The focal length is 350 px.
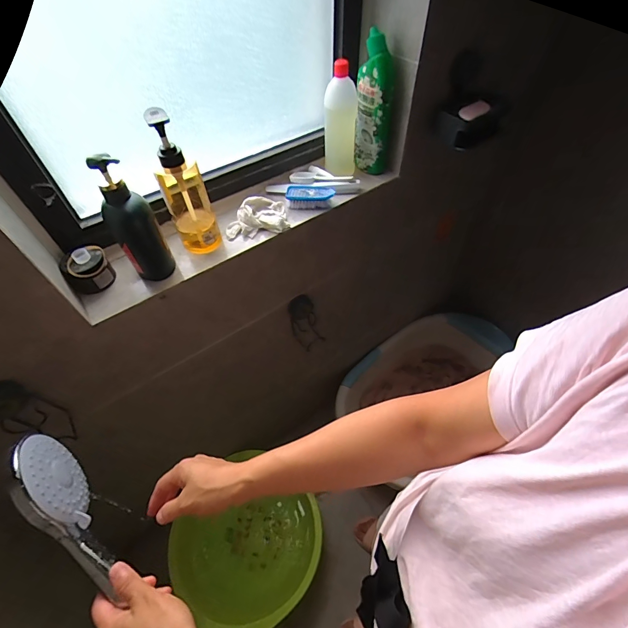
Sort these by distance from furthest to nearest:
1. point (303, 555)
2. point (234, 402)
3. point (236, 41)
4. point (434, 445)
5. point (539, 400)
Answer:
point (303, 555) → point (234, 402) → point (236, 41) → point (434, 445) → point (539, 400)

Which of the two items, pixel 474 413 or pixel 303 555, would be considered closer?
pixel 474 413

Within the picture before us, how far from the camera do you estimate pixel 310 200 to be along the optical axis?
0.684m

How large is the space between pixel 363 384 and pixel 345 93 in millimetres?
953

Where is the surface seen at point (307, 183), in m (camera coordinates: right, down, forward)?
(-0.013, -0.267, 0.720)

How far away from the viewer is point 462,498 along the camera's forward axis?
0.275m

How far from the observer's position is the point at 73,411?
625 mm

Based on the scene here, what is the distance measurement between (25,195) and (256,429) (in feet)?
2.890

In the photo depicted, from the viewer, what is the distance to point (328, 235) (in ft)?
2.550

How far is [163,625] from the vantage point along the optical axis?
306 mm

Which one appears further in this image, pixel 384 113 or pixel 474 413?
pixel 384 113

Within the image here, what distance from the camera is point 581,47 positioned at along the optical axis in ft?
2.025

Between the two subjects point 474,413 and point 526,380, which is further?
point 474,413

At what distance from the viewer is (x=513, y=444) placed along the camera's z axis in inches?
10.53

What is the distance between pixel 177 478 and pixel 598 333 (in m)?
0.421

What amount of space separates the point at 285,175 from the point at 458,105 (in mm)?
362

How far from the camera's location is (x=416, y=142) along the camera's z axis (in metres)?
0.697

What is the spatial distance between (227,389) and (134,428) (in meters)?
0.241

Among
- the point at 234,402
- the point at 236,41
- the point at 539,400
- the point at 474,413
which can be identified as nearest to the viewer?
the point at 539,400

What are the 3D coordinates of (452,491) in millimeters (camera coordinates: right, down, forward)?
(115, 146, 290)

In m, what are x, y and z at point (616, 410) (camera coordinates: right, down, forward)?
(0.163, 0.052, 0.188)

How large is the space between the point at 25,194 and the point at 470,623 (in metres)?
0.705

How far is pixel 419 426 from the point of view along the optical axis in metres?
0.337
